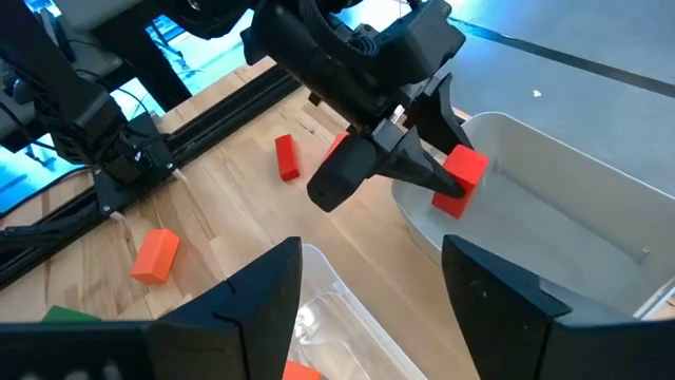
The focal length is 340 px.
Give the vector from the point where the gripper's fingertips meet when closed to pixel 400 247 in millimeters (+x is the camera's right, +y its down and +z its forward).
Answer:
(49, 41, 252)

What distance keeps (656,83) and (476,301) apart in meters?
1.96

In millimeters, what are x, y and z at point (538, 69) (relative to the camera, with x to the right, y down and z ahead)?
(973, -610, 1700)

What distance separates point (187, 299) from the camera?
392mm

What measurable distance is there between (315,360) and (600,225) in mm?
284

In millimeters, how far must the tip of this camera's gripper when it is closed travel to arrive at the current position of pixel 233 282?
49

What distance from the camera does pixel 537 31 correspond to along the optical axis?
188.1cm

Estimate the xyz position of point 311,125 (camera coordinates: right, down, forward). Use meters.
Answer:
(-0.049, -0.101, 0.523)

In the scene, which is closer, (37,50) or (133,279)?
(37,50)

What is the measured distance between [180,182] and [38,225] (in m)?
0.20

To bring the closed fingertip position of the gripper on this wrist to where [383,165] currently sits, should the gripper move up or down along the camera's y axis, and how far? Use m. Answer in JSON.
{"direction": "up", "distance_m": 0.036}

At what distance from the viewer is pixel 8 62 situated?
357 millimetres

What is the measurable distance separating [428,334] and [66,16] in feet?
2.84

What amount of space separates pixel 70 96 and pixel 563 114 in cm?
170.1

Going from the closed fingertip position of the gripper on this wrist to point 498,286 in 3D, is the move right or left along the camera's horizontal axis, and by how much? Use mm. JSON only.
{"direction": "right", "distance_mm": 23}

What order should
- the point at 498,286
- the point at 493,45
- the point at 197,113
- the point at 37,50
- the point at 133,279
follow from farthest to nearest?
the point at 493,45
the point at 197,113
the point at 133,279
the point at 37,50
the point at 498,286

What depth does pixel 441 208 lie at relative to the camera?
0.34 metres

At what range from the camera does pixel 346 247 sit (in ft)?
1.24

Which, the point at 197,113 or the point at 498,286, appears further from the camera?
the point at 197,113

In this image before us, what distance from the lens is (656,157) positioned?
4.088ft

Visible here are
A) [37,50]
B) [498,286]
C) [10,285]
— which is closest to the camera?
[498,286]

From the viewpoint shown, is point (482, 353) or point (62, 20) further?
point (62, 20)

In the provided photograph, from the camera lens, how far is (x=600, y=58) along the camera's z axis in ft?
5.35

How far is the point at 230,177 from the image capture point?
19.61 inches

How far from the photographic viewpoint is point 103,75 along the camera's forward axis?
72.7cm

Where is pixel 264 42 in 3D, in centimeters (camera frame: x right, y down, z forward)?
(-5.0, -9.3, 21.4)

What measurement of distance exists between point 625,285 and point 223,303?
0.34 metres
